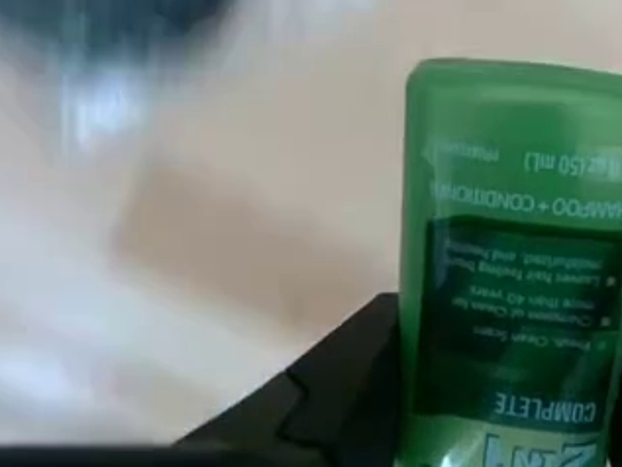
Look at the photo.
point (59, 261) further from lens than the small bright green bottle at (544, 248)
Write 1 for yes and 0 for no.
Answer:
1
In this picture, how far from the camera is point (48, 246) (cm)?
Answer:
Approx. 20.7 cm.
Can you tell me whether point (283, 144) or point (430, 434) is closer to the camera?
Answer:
Point (430, 434).
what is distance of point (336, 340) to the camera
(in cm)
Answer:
Approx. 8.6 cm.
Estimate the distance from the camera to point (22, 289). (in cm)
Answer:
Approx. 21.4 cm.
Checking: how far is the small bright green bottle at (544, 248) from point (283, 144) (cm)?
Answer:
Approx. 12.6 cm.
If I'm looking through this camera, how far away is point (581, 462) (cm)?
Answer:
Approx. 7.5 cm.
